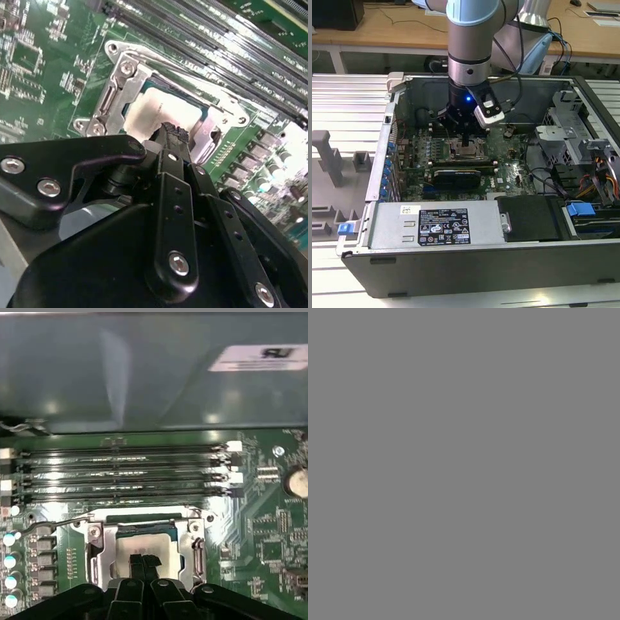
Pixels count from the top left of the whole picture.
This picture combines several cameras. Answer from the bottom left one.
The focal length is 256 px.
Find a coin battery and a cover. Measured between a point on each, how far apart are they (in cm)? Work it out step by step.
Coin battery: pixel (299, 482), depth ≈ 17.7 cm
Cover: pixel (107, 550), depth ≈ 17.0 cm
Offset in the image plane ≈ 14.2 cm
Depth offset = 17.7 - 17.0 = 0.7 cm
Total distance = √(offset in the image plane² + depth offset²) = √(14.2² + 0.7²) = 14.2 cm
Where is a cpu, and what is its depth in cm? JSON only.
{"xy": [144, 536], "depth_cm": 17.2}
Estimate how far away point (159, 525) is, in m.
0.176
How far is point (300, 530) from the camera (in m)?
0.183
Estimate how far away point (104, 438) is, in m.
0.178
